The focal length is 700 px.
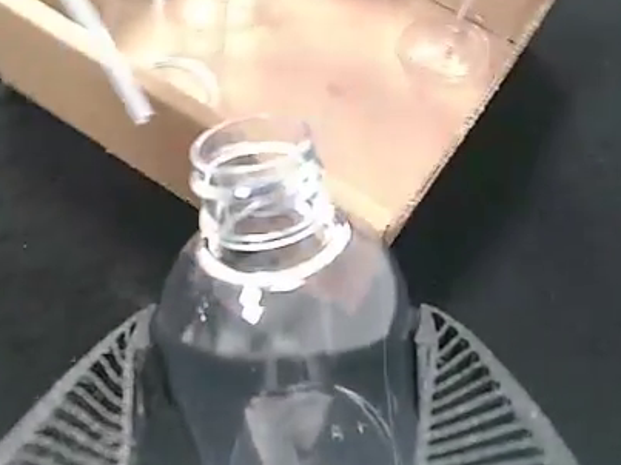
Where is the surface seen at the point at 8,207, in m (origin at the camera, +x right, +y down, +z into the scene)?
(-0.101, -0.008, 0.231)

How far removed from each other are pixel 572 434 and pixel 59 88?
0.196 meters

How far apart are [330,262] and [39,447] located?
4.9 cm

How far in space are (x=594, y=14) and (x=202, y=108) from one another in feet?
0.619

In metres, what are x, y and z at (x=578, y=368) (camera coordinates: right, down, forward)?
(0.085, 0.043, 0.225)

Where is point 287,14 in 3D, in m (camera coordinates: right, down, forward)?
(-0.009, -0.088, 0.280)

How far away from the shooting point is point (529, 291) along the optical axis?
236mm

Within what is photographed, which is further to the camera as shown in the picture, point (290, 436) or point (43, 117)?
point (43, 117)

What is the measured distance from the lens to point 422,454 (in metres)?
0.093

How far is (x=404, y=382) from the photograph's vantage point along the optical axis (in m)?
0.120

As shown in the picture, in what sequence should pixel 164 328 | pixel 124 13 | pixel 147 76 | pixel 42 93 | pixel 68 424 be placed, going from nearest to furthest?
pixel 68 424 → pixel 164 328 → pixel 147 76 → pixel 42 93 → pixel 124 13

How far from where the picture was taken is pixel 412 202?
0.205 m

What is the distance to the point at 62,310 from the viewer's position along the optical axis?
0.712 feet

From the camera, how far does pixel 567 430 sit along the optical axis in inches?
8.50

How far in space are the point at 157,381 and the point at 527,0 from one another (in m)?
0.209

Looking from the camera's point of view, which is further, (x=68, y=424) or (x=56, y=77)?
(x=56, y=77)

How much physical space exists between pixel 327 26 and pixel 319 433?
0.200m

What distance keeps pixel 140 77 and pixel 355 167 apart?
86 millimetres

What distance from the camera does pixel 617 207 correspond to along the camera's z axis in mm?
254

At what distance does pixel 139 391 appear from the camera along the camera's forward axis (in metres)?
0.111

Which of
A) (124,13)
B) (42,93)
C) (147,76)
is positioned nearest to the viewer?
(147,76)

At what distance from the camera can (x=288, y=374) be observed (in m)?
0.112
